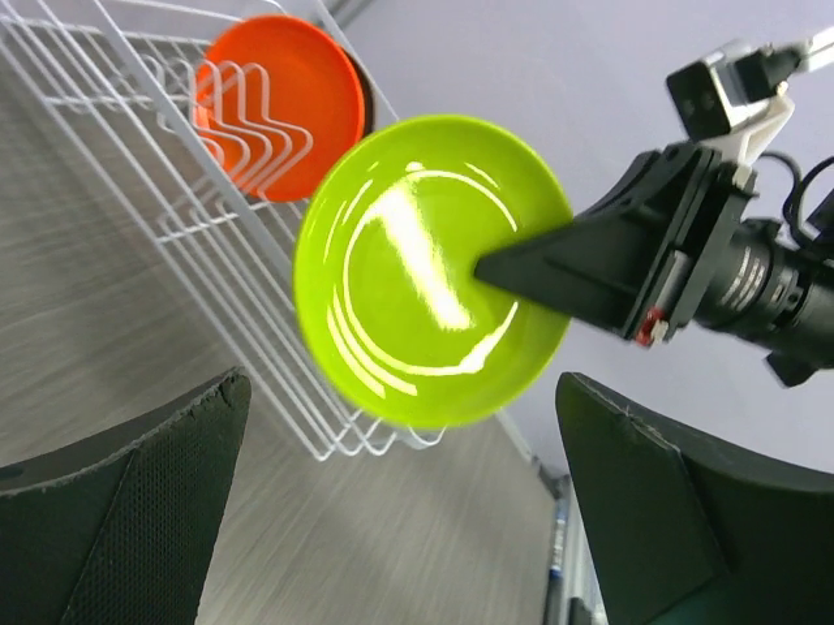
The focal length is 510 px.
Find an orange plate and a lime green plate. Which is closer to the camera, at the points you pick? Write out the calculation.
Orange plate: at (308, 85), depth ≈ 43.6 cm
Lime green plate: at (430, 348), depth ≈ 25.1 cm
Comparison: 25.1 < 43.6
Closer: lime green plate
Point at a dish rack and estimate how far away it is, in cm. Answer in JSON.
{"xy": [68, 64], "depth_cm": 37.5}
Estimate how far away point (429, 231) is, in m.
0.247
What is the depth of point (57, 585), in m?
0.067
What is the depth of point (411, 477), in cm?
47.8
